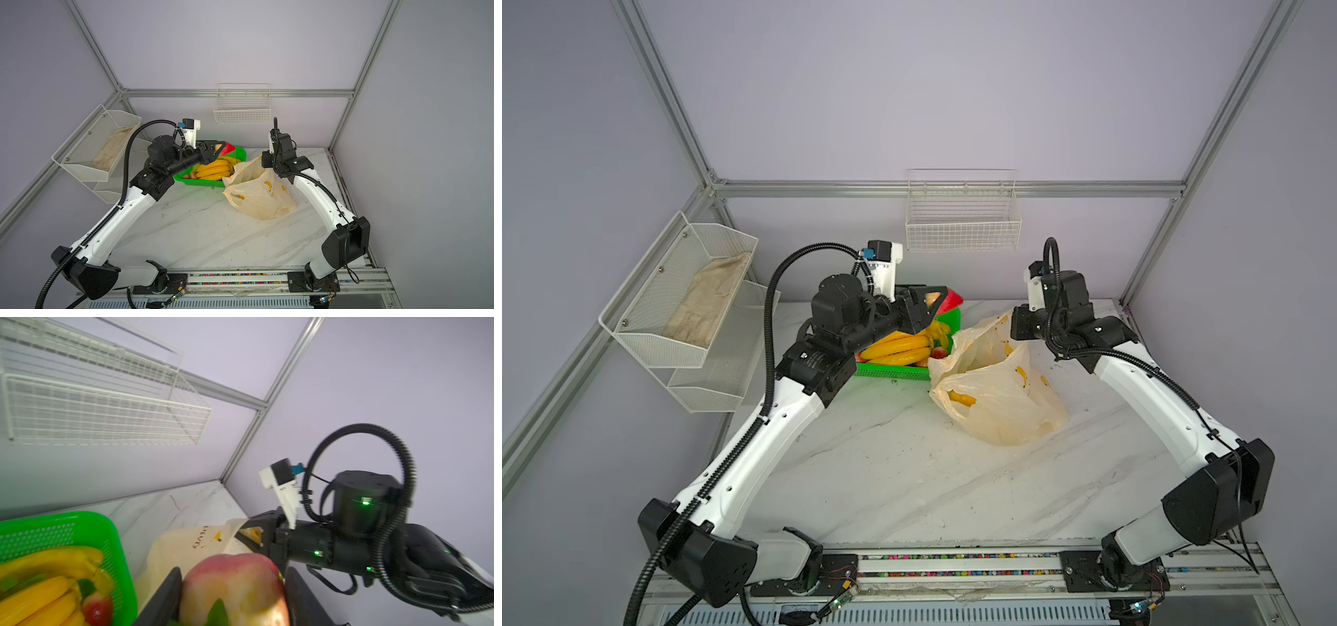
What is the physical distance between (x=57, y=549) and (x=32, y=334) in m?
0.340

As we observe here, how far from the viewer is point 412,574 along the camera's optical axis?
0.216 metres

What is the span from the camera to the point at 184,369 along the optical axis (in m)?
0.449

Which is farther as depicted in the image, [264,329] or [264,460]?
[264,460]

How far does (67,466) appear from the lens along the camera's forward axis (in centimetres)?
40.5

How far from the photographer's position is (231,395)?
1.957 ft

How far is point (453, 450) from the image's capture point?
1.705 ft

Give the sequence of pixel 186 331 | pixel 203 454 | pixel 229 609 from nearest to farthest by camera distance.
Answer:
1. pixel 229 609
2. pixel 186 331
3. pixel 203 454

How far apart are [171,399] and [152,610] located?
0.472 m

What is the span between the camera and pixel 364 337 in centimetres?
59.6

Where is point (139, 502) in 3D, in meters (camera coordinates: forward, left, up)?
(0.582, 0.349, -0.092)

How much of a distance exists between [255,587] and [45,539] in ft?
1.611

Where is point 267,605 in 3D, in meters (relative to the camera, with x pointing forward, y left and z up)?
(0.078, -0.008, -0.051)

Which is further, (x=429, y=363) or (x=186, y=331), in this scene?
(x=429, y=363)

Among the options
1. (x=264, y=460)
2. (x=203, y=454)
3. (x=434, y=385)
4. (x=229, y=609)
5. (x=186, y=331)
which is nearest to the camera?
(x=229, y=609)

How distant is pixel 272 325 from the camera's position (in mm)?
548

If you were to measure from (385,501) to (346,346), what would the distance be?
1.949 feet

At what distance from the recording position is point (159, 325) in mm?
355

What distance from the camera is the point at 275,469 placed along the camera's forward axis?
0.273 meters

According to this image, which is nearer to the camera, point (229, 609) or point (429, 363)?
point (229, 609)

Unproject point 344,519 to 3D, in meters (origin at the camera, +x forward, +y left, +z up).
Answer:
(0.240, -0.119, -0.056)

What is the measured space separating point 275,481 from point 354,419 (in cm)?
50.4

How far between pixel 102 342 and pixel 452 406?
0.792m
